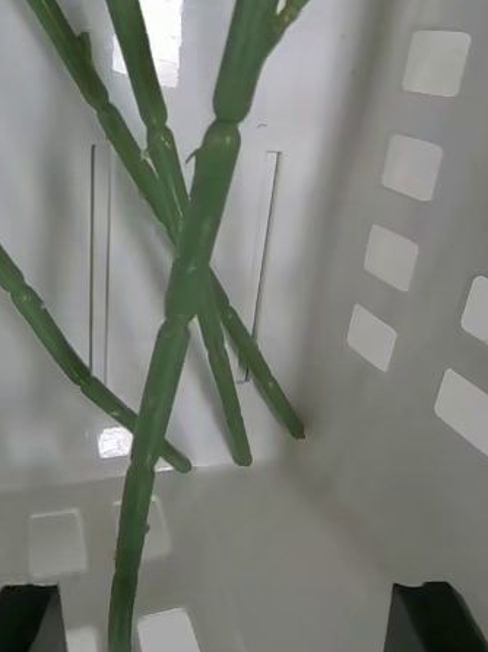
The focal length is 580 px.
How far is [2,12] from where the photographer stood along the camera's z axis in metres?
0.119

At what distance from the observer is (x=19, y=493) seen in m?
0.175

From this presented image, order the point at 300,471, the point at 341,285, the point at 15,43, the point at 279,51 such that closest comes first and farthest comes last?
the point at 15,43 < the point at 279,51 < the point at 341,285 < the point at 300,471

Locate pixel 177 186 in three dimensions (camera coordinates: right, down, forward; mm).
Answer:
(-17, -35, 144)

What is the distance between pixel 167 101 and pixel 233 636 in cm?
13.7

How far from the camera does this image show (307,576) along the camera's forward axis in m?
0.169

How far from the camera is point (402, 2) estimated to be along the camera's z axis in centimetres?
14.2

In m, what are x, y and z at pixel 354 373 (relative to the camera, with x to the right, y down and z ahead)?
(0.034, 0.014, 0.178)

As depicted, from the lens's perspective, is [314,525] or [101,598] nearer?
[101,598]

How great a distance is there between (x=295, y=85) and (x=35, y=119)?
0.067 m

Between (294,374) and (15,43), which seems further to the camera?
(294,374)

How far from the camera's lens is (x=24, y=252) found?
14.3 cm

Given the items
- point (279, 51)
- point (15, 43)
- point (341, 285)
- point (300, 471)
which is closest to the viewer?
point (15, 43)

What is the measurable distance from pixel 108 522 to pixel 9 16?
139 millimetres

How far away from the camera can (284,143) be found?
6.14 inches

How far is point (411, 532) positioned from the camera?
163mm

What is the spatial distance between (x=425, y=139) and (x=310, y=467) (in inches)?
4.50

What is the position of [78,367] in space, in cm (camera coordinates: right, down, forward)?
(-4.8, 1.2, 16.3)

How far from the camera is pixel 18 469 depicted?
0.172 metres

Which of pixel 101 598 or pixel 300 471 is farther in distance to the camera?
pixel 300 471

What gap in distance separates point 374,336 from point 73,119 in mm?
100

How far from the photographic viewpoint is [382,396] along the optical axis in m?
0.168

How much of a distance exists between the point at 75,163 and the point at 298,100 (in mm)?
61
